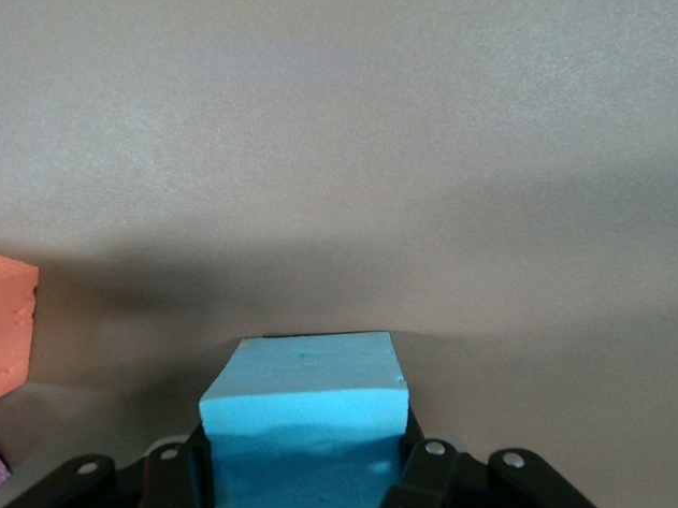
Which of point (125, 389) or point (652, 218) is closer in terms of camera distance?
point (652, 218)

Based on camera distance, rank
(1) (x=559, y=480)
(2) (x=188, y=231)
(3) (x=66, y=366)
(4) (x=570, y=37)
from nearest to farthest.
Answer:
(1) (x=559, y=480) < (4) (x=570, y=37) < (2) (x=188, y=231) < (3) (x=66, y=366)

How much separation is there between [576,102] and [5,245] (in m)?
0.254

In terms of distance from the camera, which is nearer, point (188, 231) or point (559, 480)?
point (559, 480)

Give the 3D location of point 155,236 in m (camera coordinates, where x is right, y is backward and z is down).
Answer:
(-0.082, -0.184, -0.008)

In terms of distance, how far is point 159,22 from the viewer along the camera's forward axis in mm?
167

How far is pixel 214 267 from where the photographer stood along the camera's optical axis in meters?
0.183

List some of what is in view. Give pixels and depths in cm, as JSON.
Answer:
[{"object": "light blue cube", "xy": [303, 410], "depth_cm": 11.8}]

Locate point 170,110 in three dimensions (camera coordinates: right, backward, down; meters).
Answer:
(-0.070, -0.173, -0.060)

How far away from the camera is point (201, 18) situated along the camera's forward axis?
0.165 m

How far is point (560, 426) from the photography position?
17.7cm

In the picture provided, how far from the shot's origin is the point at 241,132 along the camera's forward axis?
171mm

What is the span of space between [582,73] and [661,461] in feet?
0.534

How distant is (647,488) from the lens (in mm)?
177

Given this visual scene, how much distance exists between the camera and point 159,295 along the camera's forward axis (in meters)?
0.189

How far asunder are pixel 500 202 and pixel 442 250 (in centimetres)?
2.9

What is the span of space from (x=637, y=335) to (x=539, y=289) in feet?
0.143

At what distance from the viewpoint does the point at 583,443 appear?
0.579 feet
